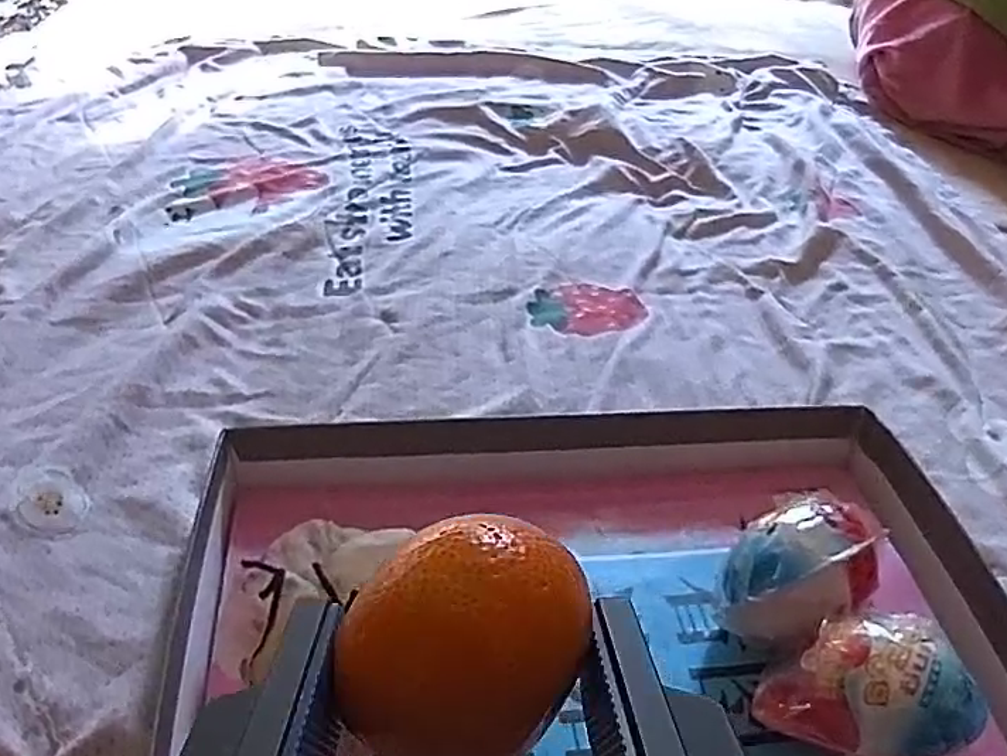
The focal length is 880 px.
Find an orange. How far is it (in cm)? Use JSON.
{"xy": [461, 647], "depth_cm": 10.1}
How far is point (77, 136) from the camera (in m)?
0.67
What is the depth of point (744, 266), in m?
0.57
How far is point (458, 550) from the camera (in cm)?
10.8
